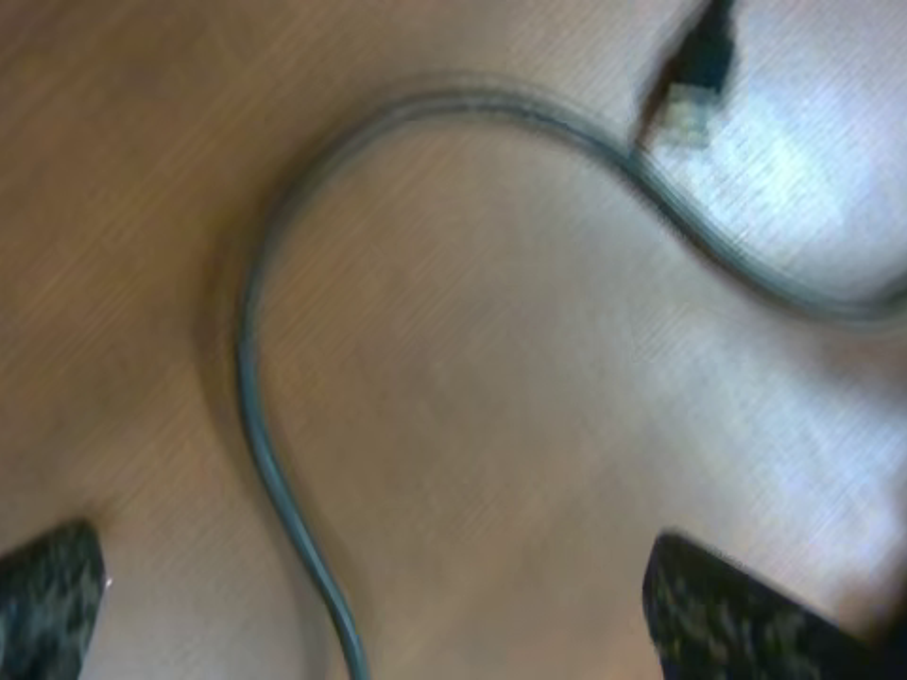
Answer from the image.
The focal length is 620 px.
the small plug range from camera = 7.2 inches
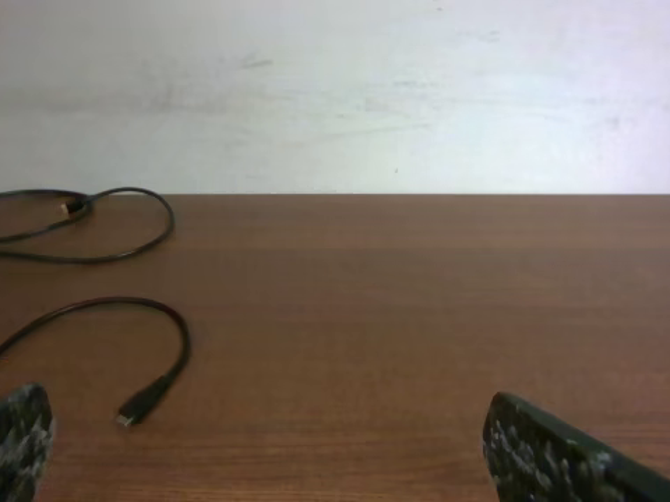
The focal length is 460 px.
the small plug at column 144, row 399 range from camera = 12.4 inches
